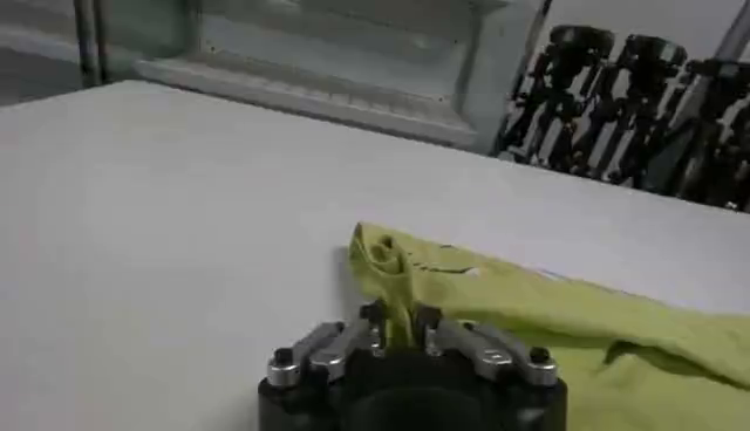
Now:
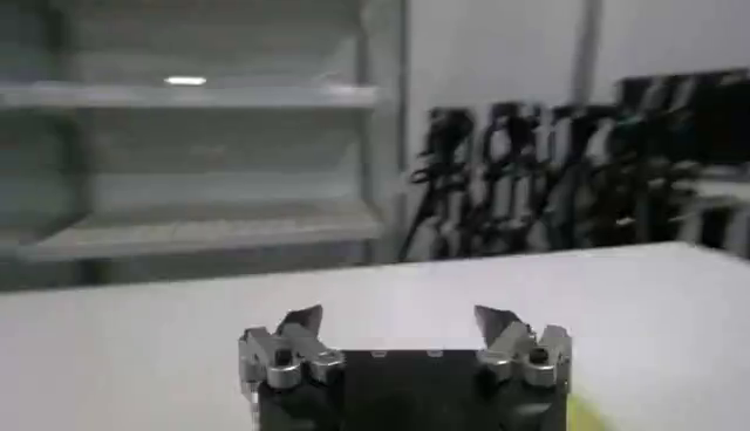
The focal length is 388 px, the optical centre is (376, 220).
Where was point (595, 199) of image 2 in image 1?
[702, 176]
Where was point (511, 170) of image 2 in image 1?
[621, 117]
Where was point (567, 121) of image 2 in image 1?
[703, 79]
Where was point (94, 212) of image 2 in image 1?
[196, 50]
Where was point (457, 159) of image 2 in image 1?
[571, 88]
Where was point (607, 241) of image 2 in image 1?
hidden
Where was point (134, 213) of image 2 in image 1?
[231, 61]
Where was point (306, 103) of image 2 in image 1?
out of view
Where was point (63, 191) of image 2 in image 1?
[172, 20]
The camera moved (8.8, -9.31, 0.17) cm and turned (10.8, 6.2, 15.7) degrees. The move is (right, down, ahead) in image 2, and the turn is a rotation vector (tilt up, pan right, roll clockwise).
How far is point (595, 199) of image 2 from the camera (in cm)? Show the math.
In image 1: (702, 176)
Lens distortion: small
With the camera's turn undone = (702, 176) rotated by (-10.8, -6.2, -15.7) degrees = (619, 176)
Disparity in x = 619 − 595 = 24 px
Pixels from centre = 619 − 376 = 243 px
Depth = (focal length × move right − pixels from centre × move ahead) ÷ disparity = (388 × 8.8 − 243 × 0.17) ÷ 24 = (3414.4 − 41.31) ÷ 24 = 3373.09 ÷ 24 = 140.5 cm
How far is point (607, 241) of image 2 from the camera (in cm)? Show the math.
In image 1: hidden, so can't triangulate
Estimated depth ≈ 132.3 cm
